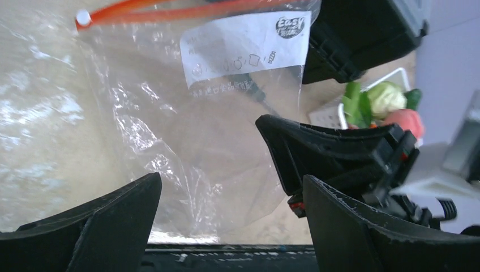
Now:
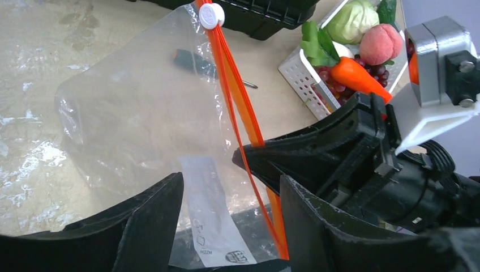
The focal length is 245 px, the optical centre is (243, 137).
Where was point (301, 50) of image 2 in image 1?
[341, 104]
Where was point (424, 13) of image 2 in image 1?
[430, 116]
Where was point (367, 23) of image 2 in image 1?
[396, 104]
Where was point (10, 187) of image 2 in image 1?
[9, 125]
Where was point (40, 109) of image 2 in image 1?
[80, 58]
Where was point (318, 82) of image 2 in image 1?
hidden
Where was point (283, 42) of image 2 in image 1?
[318, 93]
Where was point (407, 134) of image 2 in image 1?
moved
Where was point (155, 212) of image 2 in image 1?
on the gripper
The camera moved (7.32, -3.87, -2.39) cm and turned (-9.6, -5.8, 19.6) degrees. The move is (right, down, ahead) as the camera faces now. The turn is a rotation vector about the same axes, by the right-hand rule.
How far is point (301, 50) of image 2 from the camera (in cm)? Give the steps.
Match in image 1: (341, 104)
Lens distortion: small
With the camera's turn undone = (341, 104) rotated by (9.6, 5.8, -19.6) degrees = (350, 20)
Disparity in x = 350 - 301 = 49 px
Pixels from centre = 350 - 243 = 107 px
Depth = (focal length · move right - pixels from centre · move ahead) / disparity = (245 · 7.32 - 107 · (-2.39)) / 49 = (1793.4 - (-255.73)) / 49 = 2049.13 / 49 = 41.8 cm
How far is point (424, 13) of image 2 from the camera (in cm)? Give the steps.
Match in image 1: (430, 116)
Lens distortion: small
With the camera's turn undone = (430, 116) rotated by (9.6, 5.8, -19.6) degrees = (456, -6)
Disparity in x = 456 - 424 = 32 px
Pixels from centre = 456 - 243 = 213 px
Depth = (focal length · move right - pixels from centre · move ahead) / disparity = (245 · 7.32 - 213 · (-2.39)) / 32 = (1793.4 - (-509.07)) / 32 = 2302.47 / 32 = 72.0 cm
